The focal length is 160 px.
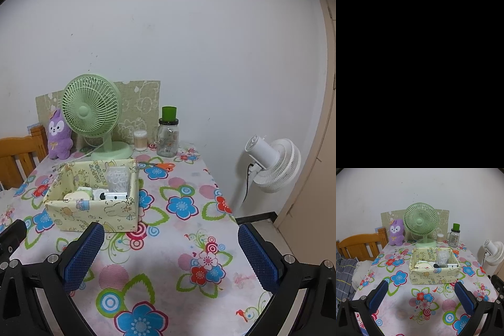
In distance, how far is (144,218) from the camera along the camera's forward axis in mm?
361

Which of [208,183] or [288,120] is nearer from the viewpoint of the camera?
[208,183]

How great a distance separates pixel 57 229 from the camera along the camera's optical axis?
305mm

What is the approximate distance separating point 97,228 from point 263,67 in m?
0.89

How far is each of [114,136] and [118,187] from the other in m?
0.39

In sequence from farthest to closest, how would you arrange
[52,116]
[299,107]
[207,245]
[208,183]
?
[299,107] > [52,116] > [208,183] > [207,245]

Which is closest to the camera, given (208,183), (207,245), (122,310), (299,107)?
(122,310)

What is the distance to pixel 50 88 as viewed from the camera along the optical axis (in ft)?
1.71

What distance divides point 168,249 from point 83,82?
49.4cm

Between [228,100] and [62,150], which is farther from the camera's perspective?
[228,100]

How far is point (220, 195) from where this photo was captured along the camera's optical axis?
442mm

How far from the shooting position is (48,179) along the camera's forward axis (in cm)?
47.0

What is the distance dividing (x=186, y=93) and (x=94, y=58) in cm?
42.4

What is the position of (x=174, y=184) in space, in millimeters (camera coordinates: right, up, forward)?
(19, -49, 477)

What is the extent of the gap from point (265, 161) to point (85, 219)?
2.344ft

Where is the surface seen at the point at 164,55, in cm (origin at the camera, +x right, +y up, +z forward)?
(-1.7, 45.5, 54.1)

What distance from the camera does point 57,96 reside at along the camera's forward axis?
55.2 centimetres

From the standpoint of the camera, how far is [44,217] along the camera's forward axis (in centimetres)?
32.5

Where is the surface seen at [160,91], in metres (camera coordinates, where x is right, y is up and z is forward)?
(-0.033, 0.320, 0.622)

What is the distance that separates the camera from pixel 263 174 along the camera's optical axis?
0.67m

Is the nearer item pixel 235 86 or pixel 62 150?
pixel 62 150

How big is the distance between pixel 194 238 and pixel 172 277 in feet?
0.34

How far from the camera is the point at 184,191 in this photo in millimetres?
452
